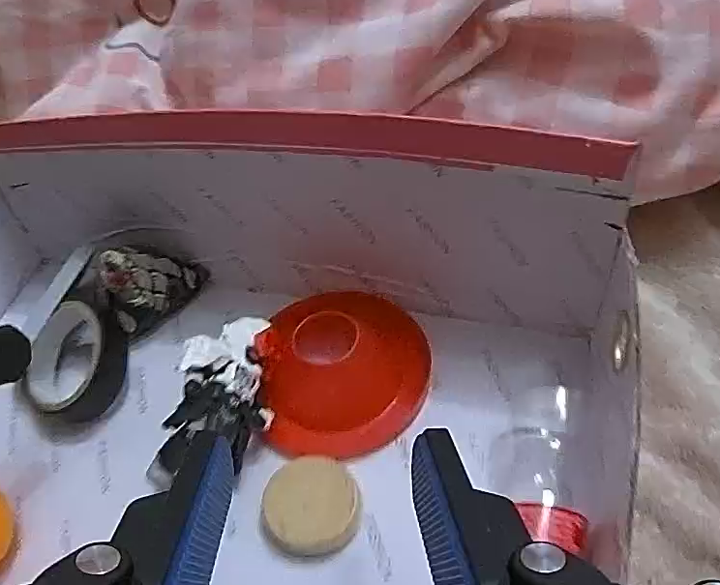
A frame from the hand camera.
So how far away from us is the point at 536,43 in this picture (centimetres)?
I'd estimate 21.6 centimetres.

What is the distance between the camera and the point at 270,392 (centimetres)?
I'd say 20.4 centimetres.

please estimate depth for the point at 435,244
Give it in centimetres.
Close to 20.3 centimetres.

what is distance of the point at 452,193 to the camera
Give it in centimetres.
About 18.2 centimetres from the camera.

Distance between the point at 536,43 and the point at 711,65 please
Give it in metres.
Approximately 0.072 metres.

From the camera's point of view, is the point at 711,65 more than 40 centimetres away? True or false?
False

